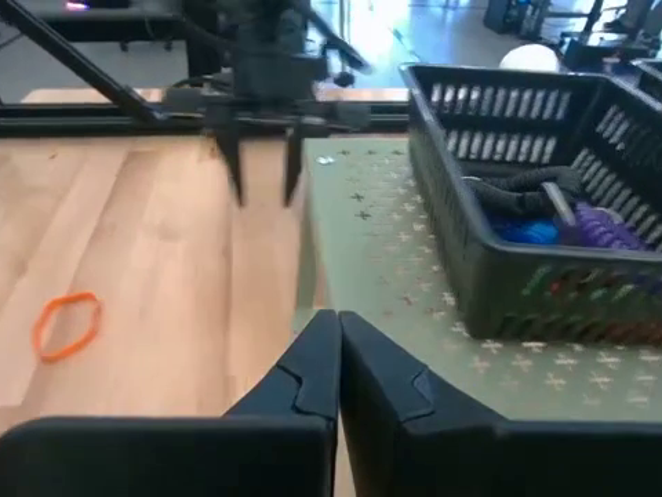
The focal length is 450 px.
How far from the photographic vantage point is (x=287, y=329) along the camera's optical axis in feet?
1.167

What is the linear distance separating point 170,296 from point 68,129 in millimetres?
361

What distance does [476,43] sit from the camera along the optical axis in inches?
170.19

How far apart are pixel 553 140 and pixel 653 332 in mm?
133

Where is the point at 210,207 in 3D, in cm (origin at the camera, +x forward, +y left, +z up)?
(47.9, 13.2, 4.4)

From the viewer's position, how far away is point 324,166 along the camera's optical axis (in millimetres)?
253

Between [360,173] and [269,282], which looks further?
[269,282]

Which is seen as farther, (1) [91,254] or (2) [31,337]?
(1) [91,254]

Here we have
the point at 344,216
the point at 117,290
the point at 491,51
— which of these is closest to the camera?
the point at 344,216

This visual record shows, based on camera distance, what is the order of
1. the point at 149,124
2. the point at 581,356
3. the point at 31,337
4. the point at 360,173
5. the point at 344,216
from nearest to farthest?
the point at 581,356 → the point at 344,216 → the point at 360,173 → the point at 31,337 → the point at 149,124

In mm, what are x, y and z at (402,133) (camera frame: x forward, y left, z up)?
(666, -103, 169)

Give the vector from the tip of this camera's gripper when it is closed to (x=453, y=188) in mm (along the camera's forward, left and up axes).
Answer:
(44, -38, 39)

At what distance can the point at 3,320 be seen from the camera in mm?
334

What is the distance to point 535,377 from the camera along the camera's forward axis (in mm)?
152

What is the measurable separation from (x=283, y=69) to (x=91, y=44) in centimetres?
83.2

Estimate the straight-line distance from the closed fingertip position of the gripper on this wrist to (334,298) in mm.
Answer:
62

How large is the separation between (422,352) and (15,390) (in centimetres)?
29.0

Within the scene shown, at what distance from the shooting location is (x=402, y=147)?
0.280 meters

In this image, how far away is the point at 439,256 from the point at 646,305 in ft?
0.246

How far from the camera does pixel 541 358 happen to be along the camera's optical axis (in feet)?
0.521

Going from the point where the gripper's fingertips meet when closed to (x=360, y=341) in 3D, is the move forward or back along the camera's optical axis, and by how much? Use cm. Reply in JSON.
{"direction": "back", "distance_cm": 2.3}

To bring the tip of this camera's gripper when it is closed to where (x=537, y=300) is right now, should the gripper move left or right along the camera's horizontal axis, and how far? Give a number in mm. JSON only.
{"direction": "right", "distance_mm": 59}

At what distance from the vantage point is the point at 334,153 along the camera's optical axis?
0.867 feet

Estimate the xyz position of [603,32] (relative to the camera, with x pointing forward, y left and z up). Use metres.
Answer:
(4.194, -2.458, 1.956)

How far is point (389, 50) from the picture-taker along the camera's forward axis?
3879 millimetres

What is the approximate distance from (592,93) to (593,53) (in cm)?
455.9

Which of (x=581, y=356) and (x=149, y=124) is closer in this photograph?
(x=581, y=356)
